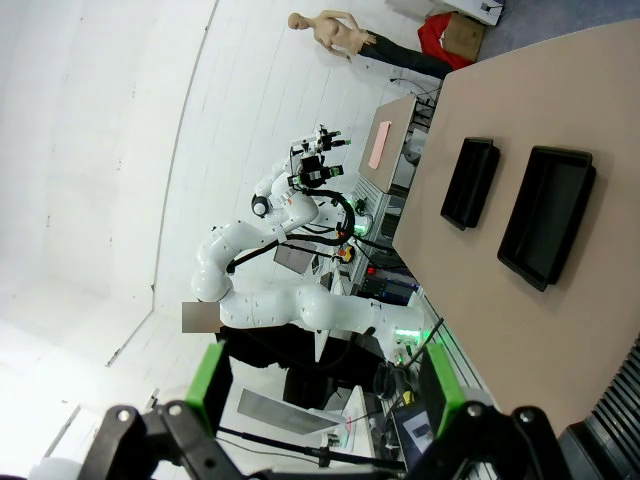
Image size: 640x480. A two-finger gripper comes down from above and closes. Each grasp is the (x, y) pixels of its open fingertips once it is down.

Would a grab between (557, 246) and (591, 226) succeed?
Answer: No

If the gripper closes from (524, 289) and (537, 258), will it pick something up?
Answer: Yes

